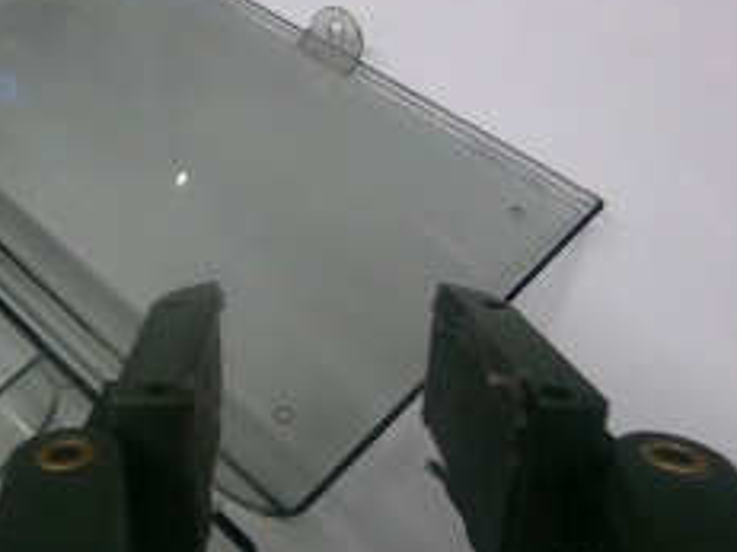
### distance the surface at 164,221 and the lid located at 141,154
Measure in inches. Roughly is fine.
Approximately 1in.

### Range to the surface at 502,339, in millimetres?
The surface at 502,339 sits about 87mm away.

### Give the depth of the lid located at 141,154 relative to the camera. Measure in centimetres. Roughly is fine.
Somewhere near 19cm.

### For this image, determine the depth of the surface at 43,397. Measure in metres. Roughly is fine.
0.15m, roughly.

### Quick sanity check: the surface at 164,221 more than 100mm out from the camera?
Yes.

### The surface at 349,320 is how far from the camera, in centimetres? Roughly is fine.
It's roughly 17cm from the lens.

